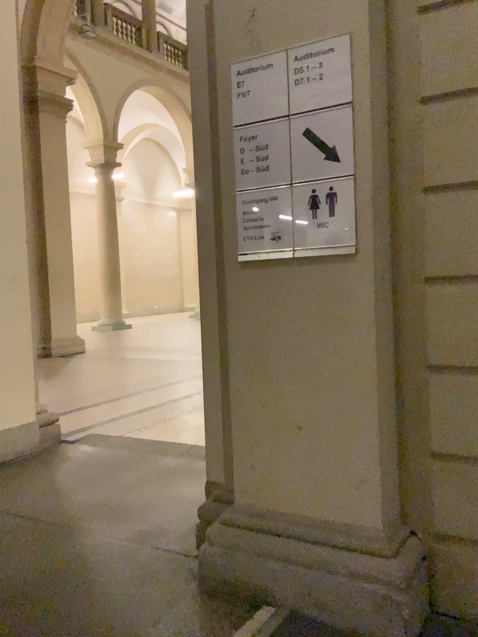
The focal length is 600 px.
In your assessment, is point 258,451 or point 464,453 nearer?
point 464,453

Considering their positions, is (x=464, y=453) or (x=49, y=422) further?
(x=49, y=422)

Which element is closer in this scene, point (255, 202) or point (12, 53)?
point (255, 202)

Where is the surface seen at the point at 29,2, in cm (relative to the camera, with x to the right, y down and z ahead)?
(-142, -214, 401)

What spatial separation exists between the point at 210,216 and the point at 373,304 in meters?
0.90

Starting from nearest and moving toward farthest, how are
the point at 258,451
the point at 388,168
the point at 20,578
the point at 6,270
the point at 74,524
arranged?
the point at 388,168 → the point at 258,451 → the point at 20,578 → the point at 74,524 → the point at 6,270

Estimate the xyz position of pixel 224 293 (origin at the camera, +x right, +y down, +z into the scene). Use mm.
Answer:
(-57, -99, 2326)

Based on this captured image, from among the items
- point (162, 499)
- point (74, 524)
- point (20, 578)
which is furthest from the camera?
point (162, 499)

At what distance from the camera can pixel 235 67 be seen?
2038mm

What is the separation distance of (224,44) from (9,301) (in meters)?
2.32

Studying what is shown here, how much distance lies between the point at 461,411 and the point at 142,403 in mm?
3493

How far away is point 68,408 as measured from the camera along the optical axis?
482cm

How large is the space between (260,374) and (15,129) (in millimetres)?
2728

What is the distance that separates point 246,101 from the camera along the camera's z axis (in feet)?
6.58

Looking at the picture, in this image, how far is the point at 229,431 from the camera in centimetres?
218

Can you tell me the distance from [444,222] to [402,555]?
1.04 meters

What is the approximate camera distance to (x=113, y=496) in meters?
3.08

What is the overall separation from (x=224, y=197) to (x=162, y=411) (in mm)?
2771

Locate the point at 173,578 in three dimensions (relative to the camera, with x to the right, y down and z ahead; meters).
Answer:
(-0.24, 0.94, 2.21)

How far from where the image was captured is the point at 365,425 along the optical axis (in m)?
1.90

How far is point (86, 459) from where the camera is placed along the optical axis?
12.2ft

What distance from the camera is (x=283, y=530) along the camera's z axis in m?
2.03

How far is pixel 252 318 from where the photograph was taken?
2.08 meters
